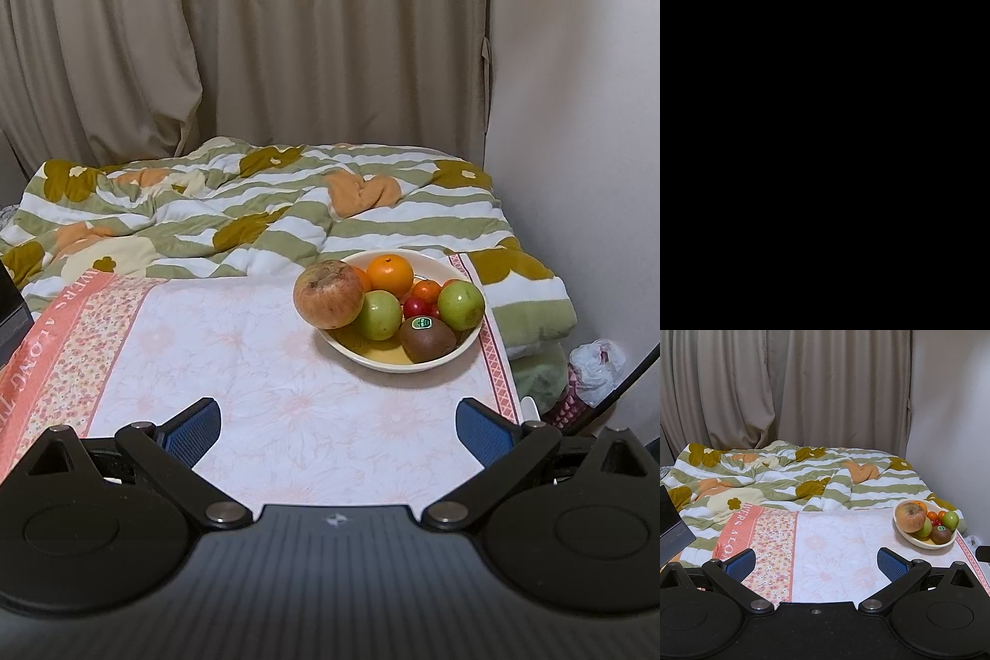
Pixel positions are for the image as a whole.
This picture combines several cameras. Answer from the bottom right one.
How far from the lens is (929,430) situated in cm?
114.8

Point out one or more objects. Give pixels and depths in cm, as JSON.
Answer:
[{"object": "pale floral tablecloth", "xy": [842, 558], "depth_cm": 40.2}]

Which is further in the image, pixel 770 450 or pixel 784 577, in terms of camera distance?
pixel 770 450

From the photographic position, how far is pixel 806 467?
116.2cm

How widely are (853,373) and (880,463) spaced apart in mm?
749

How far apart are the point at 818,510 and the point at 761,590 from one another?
1.541 ft

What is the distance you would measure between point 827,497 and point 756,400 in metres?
0.935

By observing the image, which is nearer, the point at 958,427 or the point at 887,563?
the point at 887,563

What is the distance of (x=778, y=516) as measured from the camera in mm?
512

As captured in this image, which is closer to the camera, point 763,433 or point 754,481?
point 754,481

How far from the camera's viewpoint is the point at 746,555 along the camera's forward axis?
12.3 centimetres

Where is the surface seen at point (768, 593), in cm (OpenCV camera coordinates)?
(-10.9, 19.0, 32.0)

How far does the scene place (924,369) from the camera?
1.026 meters

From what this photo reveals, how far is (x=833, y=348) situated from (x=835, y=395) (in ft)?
1.287

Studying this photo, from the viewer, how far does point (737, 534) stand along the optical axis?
434mm

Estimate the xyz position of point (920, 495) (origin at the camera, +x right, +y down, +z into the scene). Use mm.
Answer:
(514, -1, 936)

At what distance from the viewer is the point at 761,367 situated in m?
1.065

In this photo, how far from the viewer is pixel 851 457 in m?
1.319
